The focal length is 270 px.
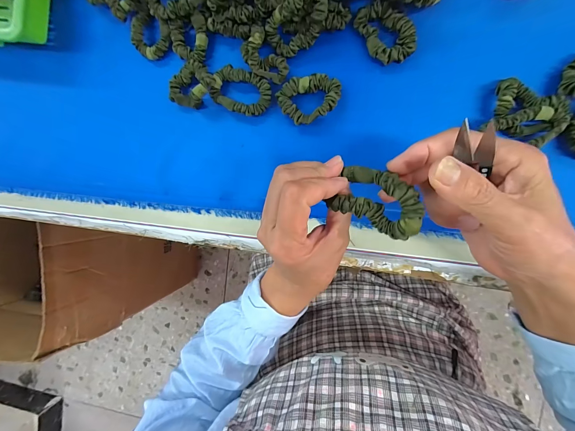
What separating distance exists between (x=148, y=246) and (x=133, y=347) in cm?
61.9

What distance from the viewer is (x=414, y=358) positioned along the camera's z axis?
1.072 feet

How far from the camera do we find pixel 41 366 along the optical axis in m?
1.150

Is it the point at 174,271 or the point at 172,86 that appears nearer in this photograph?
the point at 172,86

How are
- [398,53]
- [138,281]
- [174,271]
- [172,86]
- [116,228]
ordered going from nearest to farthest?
[398,53] < [172,86] < [116,228] < [138,281] < [174,271]

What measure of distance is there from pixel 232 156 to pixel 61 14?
290 millimetres

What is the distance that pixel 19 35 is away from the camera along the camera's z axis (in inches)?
11.97

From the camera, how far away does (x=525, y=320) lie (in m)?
0.234

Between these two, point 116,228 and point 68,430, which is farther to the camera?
point 68,430

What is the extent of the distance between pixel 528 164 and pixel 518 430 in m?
0.207

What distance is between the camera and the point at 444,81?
29.7 centimetres

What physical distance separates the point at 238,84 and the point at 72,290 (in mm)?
538

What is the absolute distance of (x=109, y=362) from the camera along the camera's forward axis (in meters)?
1.134

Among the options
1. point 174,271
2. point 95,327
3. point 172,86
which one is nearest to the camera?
point 172,86

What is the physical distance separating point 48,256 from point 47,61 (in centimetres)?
33.6

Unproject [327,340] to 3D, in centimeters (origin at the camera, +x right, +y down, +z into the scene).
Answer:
(5.3, 16.5, 35.4)

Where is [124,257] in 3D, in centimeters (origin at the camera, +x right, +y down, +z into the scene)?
(-42.2, 10.9, 69.3)

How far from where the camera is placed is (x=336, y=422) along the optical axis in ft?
0.676

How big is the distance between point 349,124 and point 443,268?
19.4cm

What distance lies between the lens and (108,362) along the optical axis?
113.5 cm

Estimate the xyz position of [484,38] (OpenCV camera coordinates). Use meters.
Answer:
(0.210, -0.188, 0.286)

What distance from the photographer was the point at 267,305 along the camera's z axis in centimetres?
25.7

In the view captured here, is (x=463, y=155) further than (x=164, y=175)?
No
